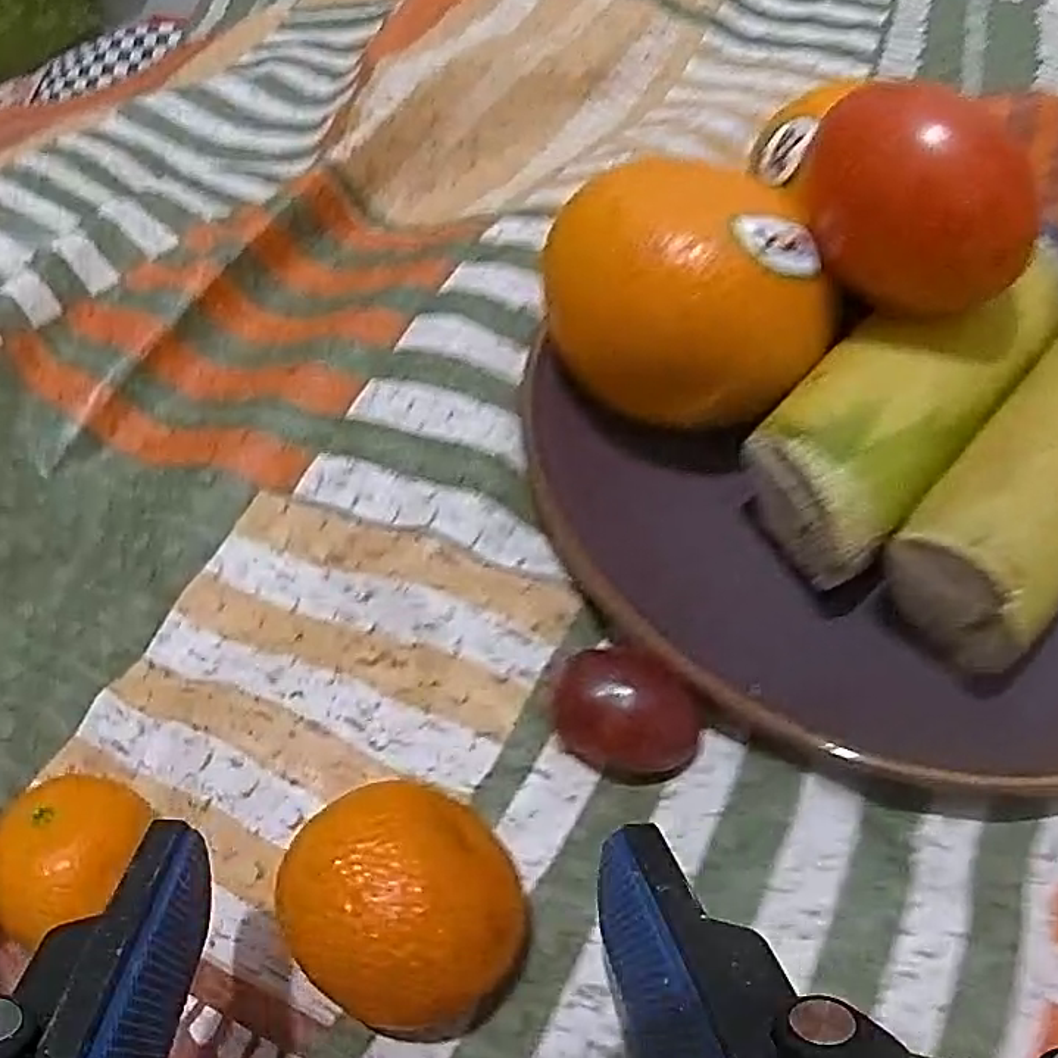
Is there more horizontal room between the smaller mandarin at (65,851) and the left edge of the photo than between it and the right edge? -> No
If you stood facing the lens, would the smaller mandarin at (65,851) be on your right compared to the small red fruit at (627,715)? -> Yes
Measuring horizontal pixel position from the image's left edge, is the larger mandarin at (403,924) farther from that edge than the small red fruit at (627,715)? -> No
